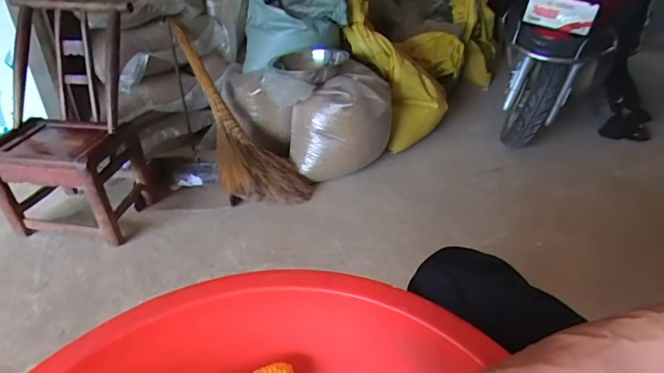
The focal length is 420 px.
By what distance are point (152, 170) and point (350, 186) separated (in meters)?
0.698

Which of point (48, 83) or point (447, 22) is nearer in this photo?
point (48, 83)

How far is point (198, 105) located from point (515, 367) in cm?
155.5

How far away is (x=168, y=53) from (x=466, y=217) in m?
1.176

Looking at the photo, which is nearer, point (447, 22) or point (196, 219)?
point (196, 219)

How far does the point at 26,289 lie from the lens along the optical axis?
112.9cm

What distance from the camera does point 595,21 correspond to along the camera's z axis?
1.512 metres

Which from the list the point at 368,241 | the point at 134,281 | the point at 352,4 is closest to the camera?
the point at 134,281

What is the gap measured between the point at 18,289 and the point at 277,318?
1.017 m

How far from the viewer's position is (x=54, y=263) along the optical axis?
3.894 feet

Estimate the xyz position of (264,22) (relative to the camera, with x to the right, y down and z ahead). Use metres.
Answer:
(-0.252, -0.613, 1.573)

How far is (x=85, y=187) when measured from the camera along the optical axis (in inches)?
44.56

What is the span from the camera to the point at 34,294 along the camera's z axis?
3.615 feet

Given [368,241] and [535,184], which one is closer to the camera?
[368,241]

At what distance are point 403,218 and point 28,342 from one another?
3.465 ft

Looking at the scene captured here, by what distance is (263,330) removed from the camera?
0.487m

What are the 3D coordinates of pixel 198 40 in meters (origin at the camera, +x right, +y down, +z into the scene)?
(-0.505, -0.550, 1.590)

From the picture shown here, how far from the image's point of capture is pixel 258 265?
116.6 cm

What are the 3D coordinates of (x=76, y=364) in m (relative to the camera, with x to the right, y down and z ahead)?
(-0.238, 0.166, 0.393)

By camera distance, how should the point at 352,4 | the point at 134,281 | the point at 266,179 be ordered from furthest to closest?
1. the point at 352,4
2. the point at 266,179
3. the point at 134,281

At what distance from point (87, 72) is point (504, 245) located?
4.488 feet

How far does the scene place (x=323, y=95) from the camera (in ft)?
4.719

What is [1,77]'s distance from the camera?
55.71 inches
